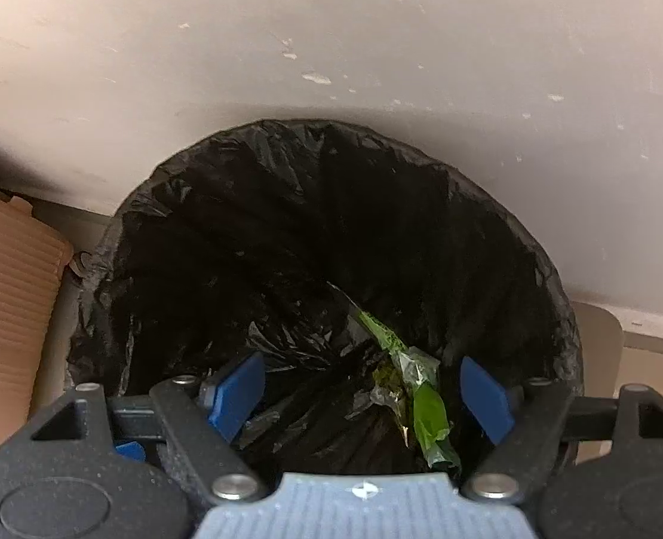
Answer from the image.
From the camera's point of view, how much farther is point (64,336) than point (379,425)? around 41.4 cm
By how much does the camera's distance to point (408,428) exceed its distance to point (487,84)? around 14.9 cm
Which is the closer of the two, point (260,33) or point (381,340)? point (260,33)
